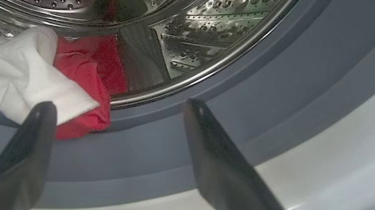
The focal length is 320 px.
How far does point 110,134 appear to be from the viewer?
23.1cm

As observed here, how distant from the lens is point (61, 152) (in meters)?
0.214

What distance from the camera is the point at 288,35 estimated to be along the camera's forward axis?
8.34 inches

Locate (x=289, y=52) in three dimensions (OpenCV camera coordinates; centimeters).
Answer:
(6.0, -3.2, 20.8)

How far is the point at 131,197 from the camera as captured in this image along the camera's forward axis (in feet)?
0.689

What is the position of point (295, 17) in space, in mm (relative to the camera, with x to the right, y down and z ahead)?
(65, -54, 209)

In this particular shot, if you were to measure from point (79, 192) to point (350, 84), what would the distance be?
16.2 cm

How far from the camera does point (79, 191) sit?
0.203m

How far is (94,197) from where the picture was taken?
20.6 centimetres

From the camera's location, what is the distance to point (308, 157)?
222 mm

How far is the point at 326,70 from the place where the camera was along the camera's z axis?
0.186 m

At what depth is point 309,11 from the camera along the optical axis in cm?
20.1

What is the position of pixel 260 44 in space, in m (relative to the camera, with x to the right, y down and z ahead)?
(0.048, -0.041, 0.229)

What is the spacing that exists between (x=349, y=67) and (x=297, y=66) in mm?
33
